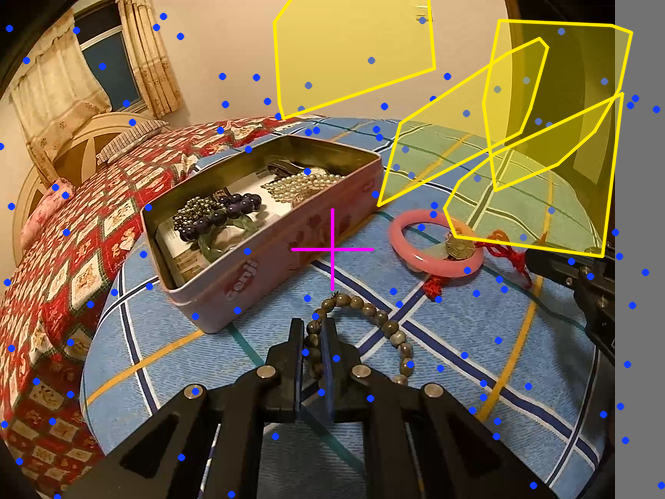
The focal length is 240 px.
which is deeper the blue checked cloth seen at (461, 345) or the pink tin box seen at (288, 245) the pink tin box
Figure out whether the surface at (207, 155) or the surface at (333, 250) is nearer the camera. the surface at (333, 250)
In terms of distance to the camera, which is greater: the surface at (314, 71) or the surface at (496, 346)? the surface at (314, 71)
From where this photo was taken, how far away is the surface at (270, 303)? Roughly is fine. about 16 cm
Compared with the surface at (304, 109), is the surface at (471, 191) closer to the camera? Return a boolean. true
